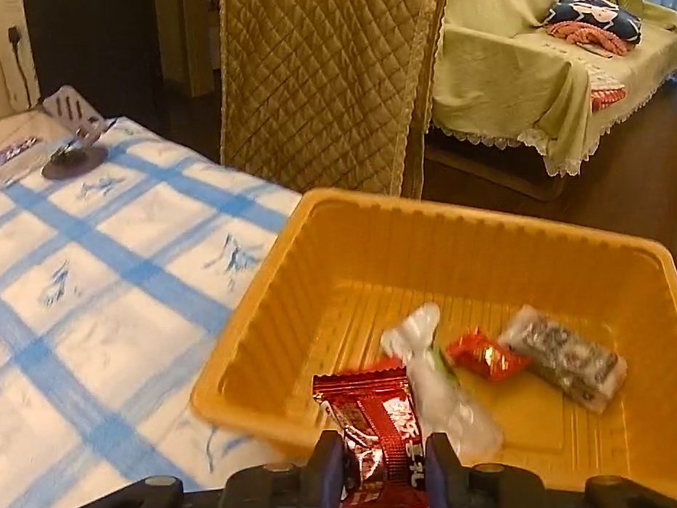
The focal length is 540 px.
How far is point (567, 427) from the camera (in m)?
0.319
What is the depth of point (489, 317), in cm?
38.8
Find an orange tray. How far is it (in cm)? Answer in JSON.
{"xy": [350, 264], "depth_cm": 40.2}
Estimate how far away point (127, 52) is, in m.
0.929
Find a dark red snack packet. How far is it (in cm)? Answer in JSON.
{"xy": [475, 352], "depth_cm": 33.9}
